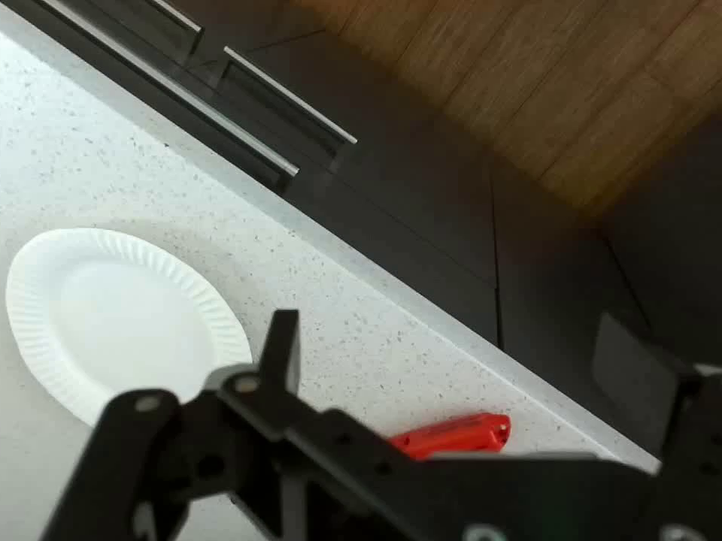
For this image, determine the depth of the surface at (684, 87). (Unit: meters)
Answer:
1.161 m
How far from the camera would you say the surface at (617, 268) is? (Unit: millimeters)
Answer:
1019 mm
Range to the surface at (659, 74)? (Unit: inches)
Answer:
45.7 in
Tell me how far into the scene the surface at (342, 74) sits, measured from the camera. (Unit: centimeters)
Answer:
95.6 cm
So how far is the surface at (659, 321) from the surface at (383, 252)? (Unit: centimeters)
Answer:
53.1 cm
